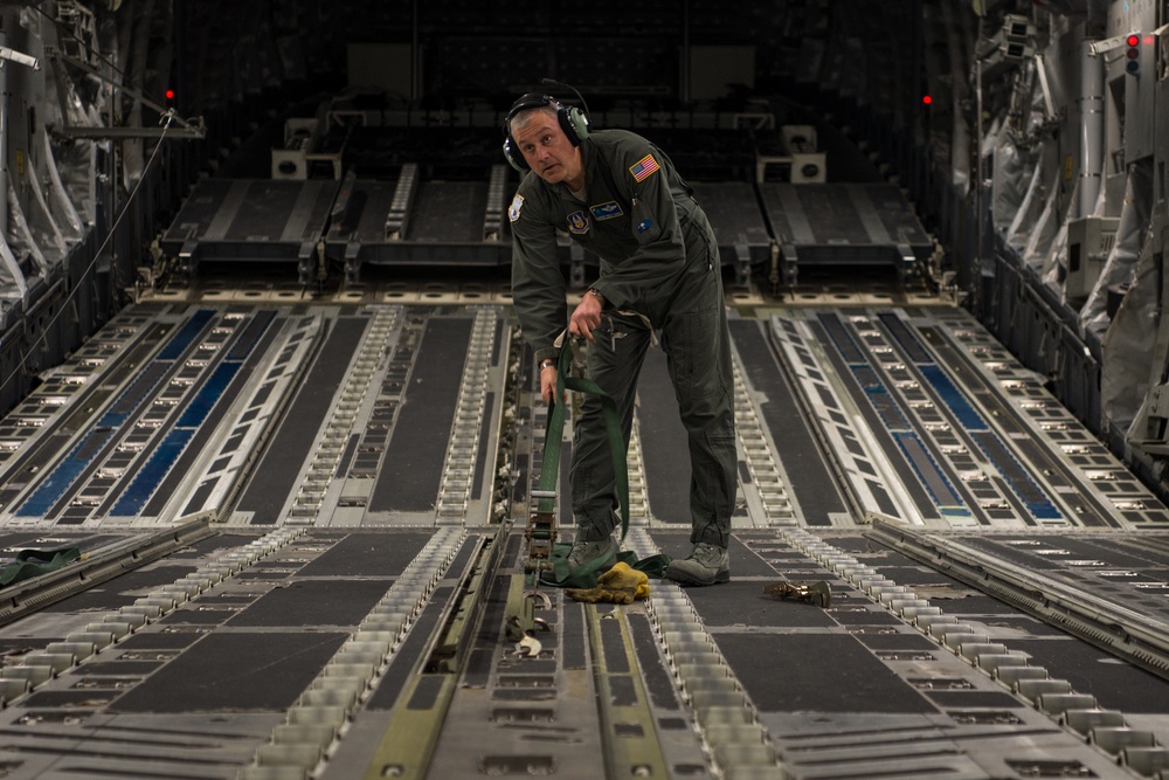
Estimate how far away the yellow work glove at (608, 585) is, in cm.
378.1
